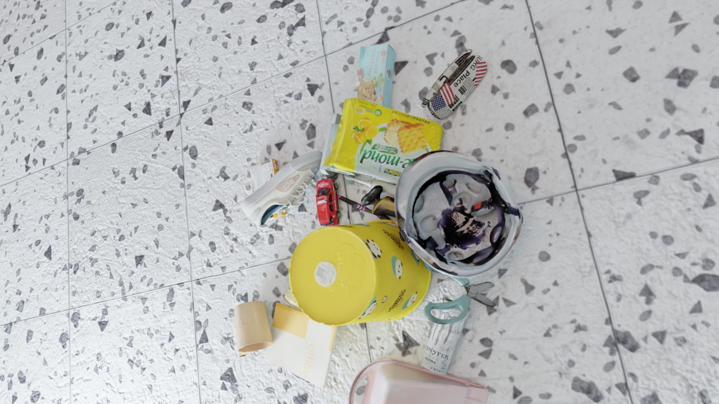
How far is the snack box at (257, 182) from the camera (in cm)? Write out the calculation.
Opposite edges: (271, 158), (276, 213)
Real size: about 14.2 cm
Size in pixels = sqrt((276 - 271)^2 + (213 - 158)^2) = 55 px
Focal length: about 520 px
Depth = focal length * real size / size in pixels = 520 * 14.2 / 55 = 134.3 cm
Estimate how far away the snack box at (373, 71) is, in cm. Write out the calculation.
Opposite edges: (380, 44), (372, 102)
Real size: about 14.1 cm
Size in pixels = sqrt((380 - 372)^2 + (102 - 44)^2) = 59 px
Depth = focal length * real size / size in pixels = 520 * 14.1 / 59 = 124.3 cm
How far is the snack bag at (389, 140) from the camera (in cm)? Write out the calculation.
Opposite edges: (340, 117), (440, 147)
Real size: about 22.9 cm
Size in pixels = sqrt((440 - 340)^2 + (147 - 117)^2) = 104 px
Depth = focal length * real size / size in pixels = 520 * 22.9 / 104 = 114.5 cm
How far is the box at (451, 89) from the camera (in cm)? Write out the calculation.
Opposite edges: (480, 56), (430, 113)
Real size: about 16.9 cm
Size in pixels = sqrt((480 - 430)^2 + (113 - 56)^2) = 76 px
Depth = focal length * real size / size in pixels = 520 * 16.9 / 76 = 115.6 cm
